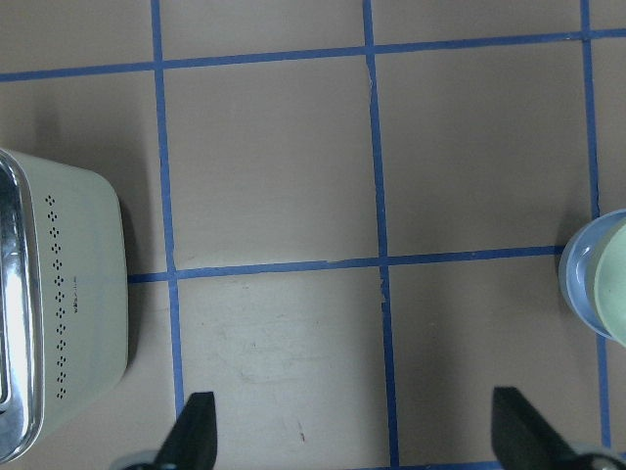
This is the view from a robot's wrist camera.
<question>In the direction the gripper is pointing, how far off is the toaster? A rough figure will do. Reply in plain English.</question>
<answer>Moving straight along its axis, the tool tip reaches the level of the toaster after 23 centimetres.</answer>
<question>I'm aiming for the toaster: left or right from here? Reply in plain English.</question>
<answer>Compared with the jaws, the toaster is off to the left.</answer>
